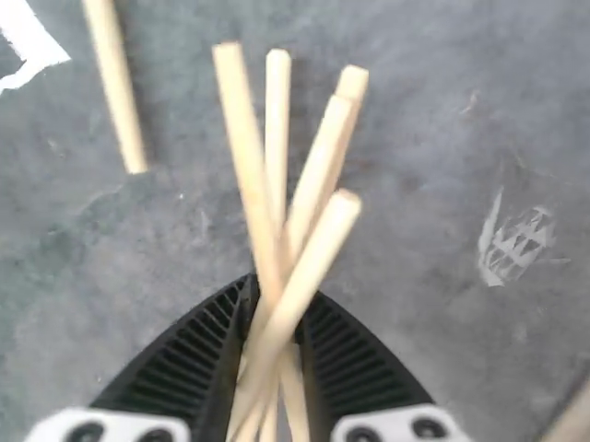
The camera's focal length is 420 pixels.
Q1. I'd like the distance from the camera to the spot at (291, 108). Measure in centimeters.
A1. 11.3 cm

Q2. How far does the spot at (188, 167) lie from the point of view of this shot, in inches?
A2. 4.6 in

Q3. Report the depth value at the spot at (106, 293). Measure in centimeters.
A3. 13.1 cm

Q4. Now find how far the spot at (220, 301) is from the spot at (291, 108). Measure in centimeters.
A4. 5.5 cm

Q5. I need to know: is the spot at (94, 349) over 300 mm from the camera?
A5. no

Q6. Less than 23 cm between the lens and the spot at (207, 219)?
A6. yes

